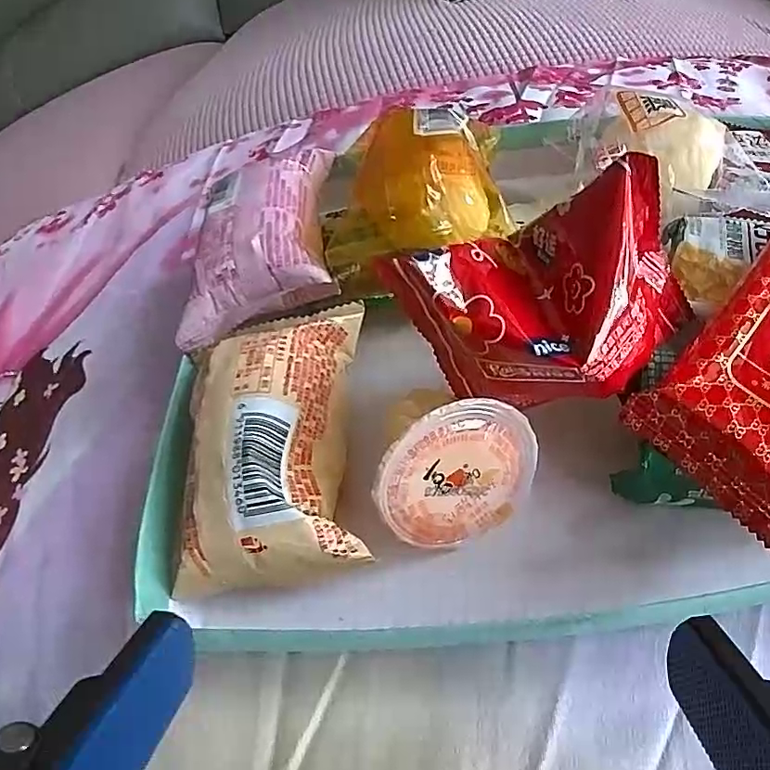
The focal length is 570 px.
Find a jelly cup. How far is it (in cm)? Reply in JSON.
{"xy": [458, 468], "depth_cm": 15.2}
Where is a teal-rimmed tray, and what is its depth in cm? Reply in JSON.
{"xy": [442, 635], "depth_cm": 15.3}
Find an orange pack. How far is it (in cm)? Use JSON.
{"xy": [425, 186], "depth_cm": 18.3}
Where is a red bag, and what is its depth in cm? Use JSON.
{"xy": [556, 297], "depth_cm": 13.9}
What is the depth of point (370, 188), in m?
0.19
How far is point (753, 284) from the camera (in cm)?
15.3
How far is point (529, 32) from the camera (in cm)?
37.9
